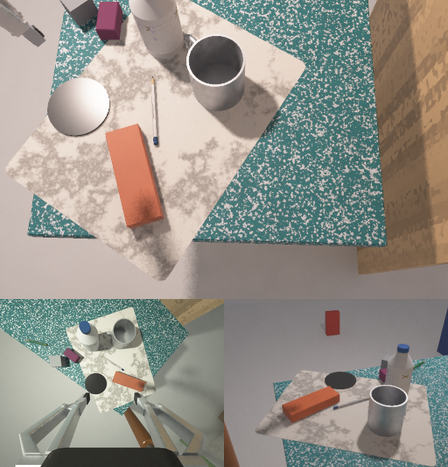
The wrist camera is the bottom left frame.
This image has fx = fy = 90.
The bottle on the left side of the tool?
Answer:
Yes
Break down the path from the hand to the mug into its three gripper-frame parts.
Answer:
Right by 44mm, up by 158mm and forward by 320mm
Sideways move to line up with the block at 128,381, please.
Answer:
Right by 78mm
